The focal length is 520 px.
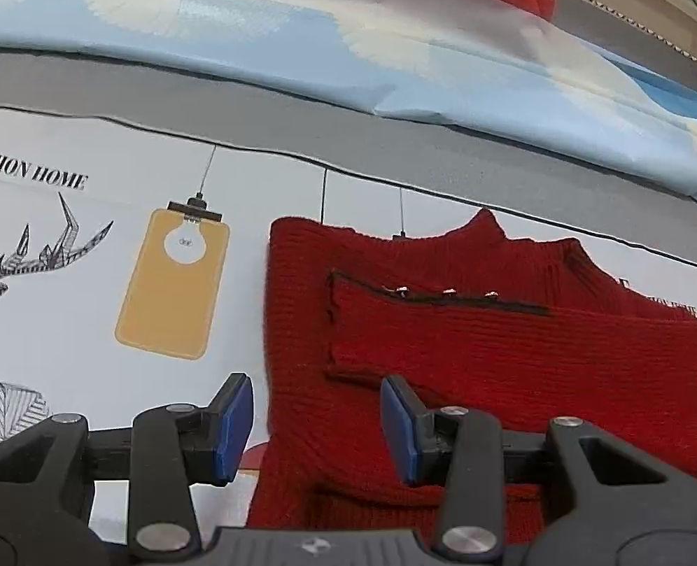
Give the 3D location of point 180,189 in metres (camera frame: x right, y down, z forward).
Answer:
(-0.130, -0.072, 0.386)

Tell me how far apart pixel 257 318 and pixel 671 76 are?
106.0 centimetres

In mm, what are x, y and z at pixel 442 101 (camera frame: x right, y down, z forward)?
(103, -195, 534)

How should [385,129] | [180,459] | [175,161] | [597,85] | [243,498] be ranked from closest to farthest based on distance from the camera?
1. [180,459]
2. [243,498]
3. [175,161]
4. [385,129]
5. [597,85]

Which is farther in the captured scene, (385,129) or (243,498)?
(385,129)

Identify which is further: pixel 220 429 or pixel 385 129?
pixel 385 129

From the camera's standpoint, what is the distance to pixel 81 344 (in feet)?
0.971

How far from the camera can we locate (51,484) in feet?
0.220

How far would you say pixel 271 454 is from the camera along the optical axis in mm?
281

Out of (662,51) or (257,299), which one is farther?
(662,51)

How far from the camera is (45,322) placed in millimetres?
295

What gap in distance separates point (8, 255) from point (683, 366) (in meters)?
0.548

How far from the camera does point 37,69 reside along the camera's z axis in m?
0.416

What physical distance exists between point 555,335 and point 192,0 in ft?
1.620

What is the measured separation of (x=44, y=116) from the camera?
38.7 centimetres

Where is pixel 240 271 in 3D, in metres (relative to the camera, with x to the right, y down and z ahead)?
(-0.076, -0.008, 0.361)

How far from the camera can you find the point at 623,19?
1.022 m

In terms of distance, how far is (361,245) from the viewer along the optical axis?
370 millimetres

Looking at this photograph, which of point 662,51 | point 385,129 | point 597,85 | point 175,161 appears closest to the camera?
point 175,161

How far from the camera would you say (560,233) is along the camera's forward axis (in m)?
0.489

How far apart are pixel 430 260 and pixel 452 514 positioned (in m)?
0.328

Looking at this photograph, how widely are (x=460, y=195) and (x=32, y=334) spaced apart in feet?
1.237

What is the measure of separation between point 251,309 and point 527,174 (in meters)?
0.340
